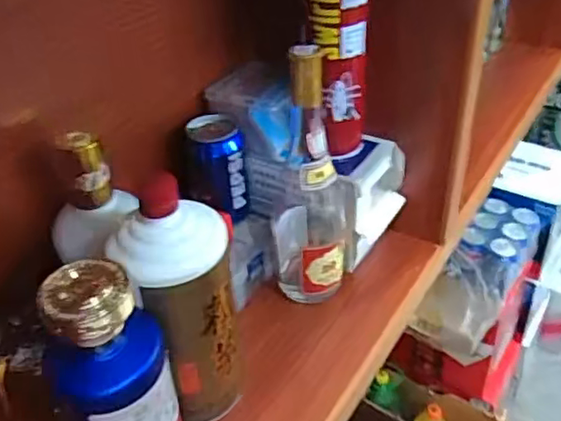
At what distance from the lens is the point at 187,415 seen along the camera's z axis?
52.3 cm

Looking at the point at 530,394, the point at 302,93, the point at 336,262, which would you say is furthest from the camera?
the point at 530,394

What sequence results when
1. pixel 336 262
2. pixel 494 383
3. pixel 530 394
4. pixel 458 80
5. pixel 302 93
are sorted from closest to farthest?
pixel 302 93, pixel 336 262, pixel 458 80, pixel 494 383, pixel 530 394

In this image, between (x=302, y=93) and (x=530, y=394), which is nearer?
(x=302, y=93)

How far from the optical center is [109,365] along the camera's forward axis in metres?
0.40

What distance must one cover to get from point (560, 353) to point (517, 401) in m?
0.23

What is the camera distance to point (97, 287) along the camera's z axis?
1.251 ft

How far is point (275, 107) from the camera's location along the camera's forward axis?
631 mm

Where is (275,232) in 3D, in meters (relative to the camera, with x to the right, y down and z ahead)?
(-0.006, 0.023, 0.641)

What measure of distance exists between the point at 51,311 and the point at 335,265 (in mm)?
321

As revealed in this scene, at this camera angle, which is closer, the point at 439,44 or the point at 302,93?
the point at 302,93

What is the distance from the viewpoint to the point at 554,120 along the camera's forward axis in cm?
179.0

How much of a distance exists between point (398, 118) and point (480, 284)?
712 millimetres

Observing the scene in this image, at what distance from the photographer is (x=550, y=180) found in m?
1.49

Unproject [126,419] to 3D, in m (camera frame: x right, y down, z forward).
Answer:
(-0.103, 0.140, 0.403)

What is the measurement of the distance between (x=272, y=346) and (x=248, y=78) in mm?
302

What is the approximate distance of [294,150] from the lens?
0.65 meters

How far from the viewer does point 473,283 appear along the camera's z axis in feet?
4.30

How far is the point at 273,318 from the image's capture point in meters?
0.63

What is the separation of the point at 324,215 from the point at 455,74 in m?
0.23

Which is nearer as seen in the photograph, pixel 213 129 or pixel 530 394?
pixel 213 129

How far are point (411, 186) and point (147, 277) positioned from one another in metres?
0.42

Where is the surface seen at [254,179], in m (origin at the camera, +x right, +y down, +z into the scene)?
(-0.030, -0.036, 0.681)
